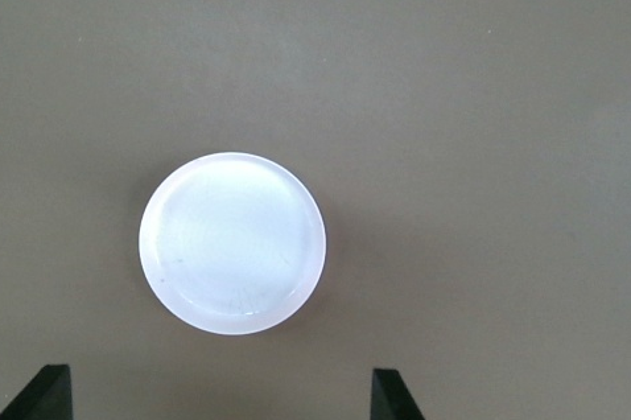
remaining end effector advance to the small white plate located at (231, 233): 35.6 centimeters
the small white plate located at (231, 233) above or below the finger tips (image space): above
